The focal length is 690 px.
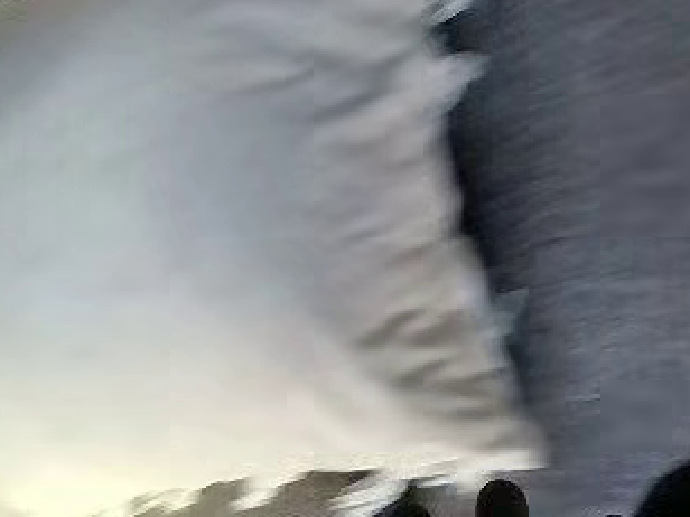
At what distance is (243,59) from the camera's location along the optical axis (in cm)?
36.3

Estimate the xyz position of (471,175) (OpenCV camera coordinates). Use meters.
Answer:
(0.075, -0.048, 0.403)

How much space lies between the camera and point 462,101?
0.415m

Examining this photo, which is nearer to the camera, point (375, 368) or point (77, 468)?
point (375, 368)

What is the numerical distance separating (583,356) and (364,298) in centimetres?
11.7

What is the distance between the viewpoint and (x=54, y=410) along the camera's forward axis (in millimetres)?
433

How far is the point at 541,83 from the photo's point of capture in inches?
15.06

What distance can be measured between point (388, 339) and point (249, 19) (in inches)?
6.81

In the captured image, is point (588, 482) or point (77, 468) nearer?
point (588, 482)

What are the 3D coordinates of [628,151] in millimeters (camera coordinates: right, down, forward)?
(156, -60, 372)

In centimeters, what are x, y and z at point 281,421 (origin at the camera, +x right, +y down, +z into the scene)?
(-3.3, 8.6, 36.3)

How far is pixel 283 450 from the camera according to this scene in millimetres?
380

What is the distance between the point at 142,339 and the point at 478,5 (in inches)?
10.43

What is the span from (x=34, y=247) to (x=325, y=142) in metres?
0.188

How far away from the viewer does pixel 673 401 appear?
33.1cm

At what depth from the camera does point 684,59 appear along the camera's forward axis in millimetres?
415

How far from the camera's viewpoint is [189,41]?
0.378 metres

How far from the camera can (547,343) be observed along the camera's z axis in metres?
0.348

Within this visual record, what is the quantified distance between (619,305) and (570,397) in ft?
0.180

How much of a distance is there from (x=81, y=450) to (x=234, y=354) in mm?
152
